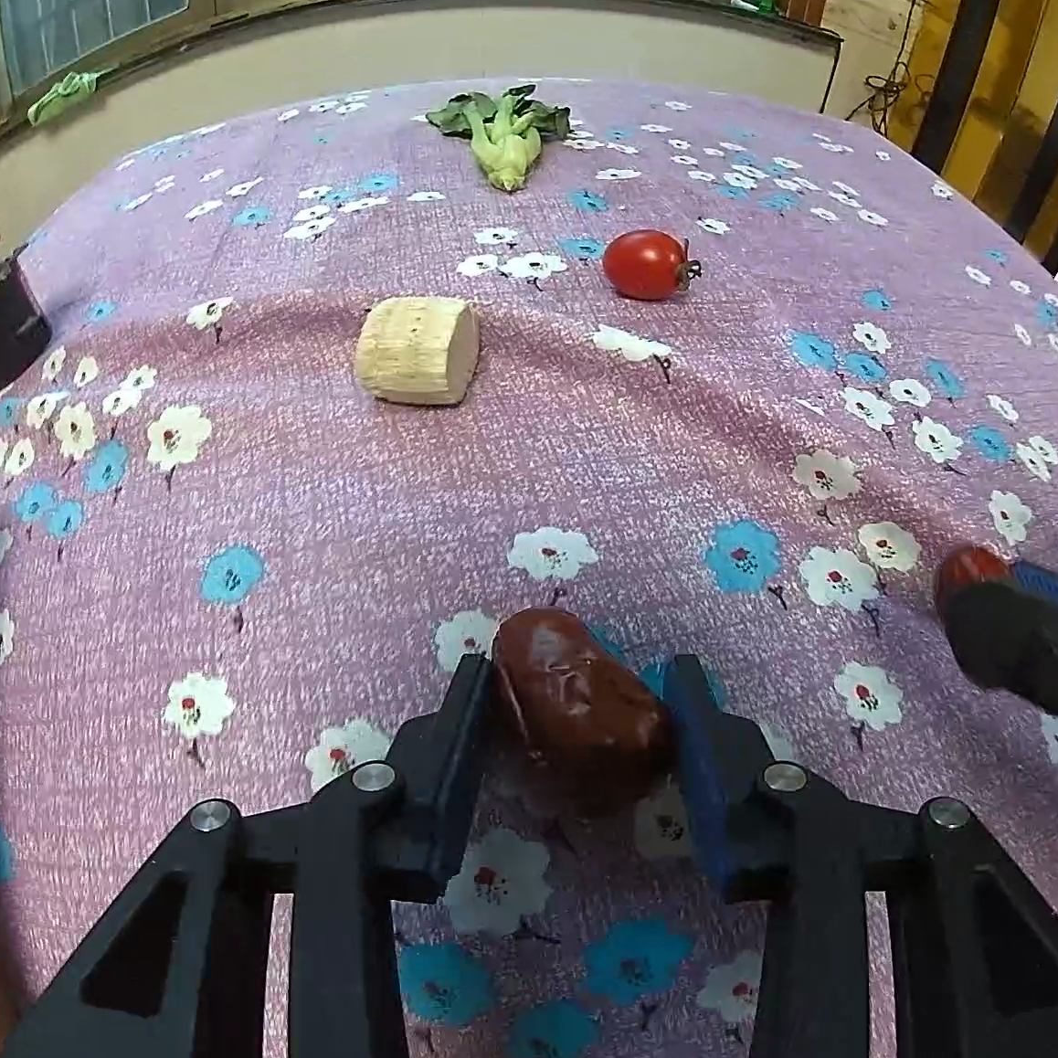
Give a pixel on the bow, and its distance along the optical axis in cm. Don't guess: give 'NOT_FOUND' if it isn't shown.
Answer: NOT_FOUND
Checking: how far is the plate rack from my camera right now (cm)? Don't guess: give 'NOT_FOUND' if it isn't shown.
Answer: NOT_FOUND
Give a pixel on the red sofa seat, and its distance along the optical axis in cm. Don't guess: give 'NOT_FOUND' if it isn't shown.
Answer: NOT_FOUND
Where in the image can you see the bok choy? Don't guess: give 'NOT_FOUND' if it isn't shown.
Answer: (500,133)
